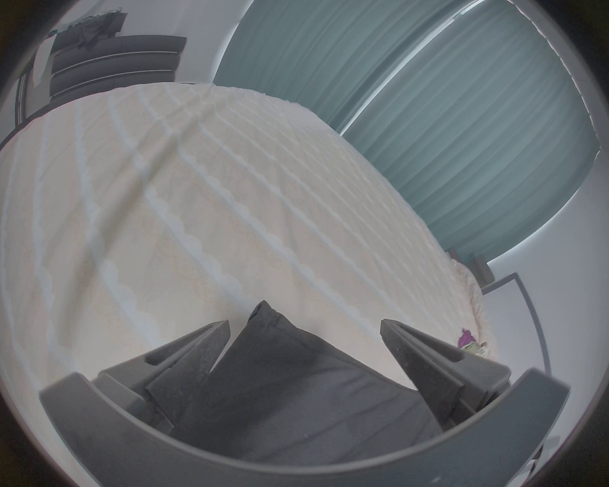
* **lens-to-spot at pixel column 451, row 282 distance (centimeters):** 65.2
* **the spot at pixel column 356, row 350 depth estimate (centimeters):** 17.9
* **spatial distance the spot at pixel column 213, row 273 to the spot at pixel column 393, row 290 (centimeters):** 30.7
* **range to the spot at pixel column 328, row 323 (centimeters):** 18.0
* **the spot at pixel column 213, row 273 distance from viewpoint (centimeters):** 14.0
